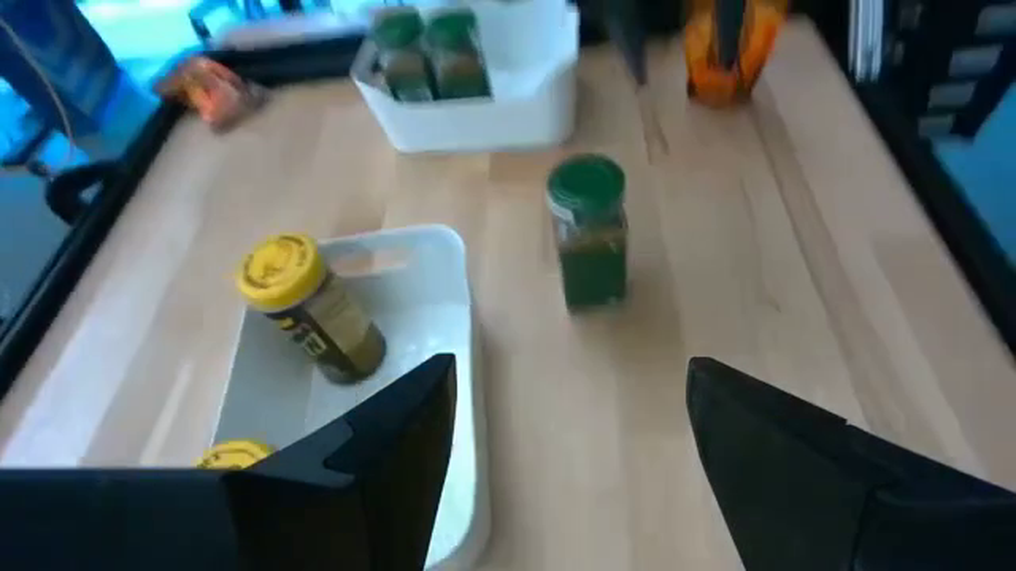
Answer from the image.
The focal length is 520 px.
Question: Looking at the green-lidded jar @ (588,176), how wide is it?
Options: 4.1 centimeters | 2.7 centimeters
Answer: 4.1 centimeters

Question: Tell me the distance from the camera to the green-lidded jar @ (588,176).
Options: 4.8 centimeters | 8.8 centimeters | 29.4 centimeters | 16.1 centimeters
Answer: 29.4 centimeters

